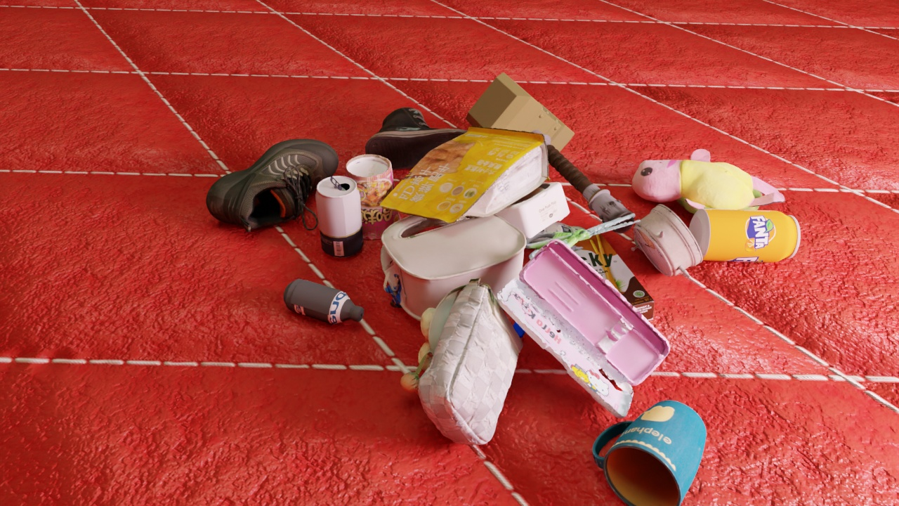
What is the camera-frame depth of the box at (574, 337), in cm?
78.1
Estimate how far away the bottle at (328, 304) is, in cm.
86.6
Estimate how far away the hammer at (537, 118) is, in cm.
106.2
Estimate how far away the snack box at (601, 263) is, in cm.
90.4
